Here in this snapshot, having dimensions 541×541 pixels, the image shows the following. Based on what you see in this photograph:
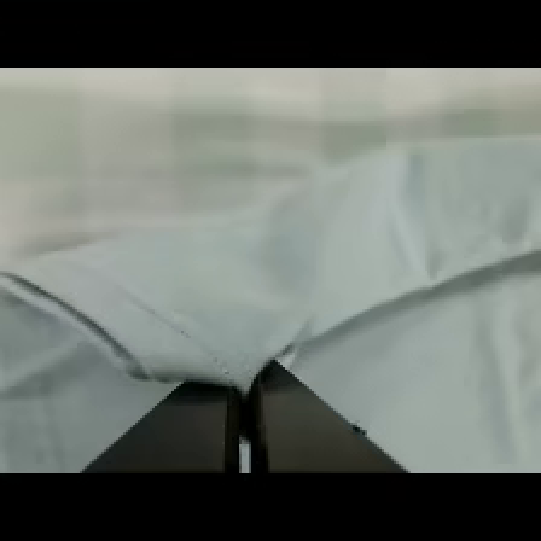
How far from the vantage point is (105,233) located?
24.7 cm

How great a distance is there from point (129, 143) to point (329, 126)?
0.341ft

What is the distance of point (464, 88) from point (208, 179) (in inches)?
6.69

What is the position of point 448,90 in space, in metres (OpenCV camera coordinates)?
(0.111, -0.107, 0.328)

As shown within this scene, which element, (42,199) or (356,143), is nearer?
(42,199)

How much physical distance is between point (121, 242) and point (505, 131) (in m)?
0.24

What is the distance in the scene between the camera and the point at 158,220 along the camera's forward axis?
256mm

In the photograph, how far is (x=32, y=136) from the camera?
23.6 centimetres

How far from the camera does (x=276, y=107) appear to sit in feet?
0.93

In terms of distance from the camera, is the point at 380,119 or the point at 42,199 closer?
the point at 42,199

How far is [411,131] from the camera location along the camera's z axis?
31.7 centimetres

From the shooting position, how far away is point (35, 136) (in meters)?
0.24

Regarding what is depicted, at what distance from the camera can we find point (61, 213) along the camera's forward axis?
0.24 m

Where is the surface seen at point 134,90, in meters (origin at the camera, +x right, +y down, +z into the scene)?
(-0.052, -0.083, 0.254)

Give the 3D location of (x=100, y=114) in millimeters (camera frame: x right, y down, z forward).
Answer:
(-65, -71, 248)

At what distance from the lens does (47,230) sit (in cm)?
23.7

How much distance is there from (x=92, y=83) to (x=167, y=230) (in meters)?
0.07

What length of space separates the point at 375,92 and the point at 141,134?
131 mm

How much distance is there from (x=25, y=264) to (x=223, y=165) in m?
0.10

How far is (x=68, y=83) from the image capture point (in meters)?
0.24

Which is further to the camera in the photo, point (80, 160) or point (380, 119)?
point (380, 119)
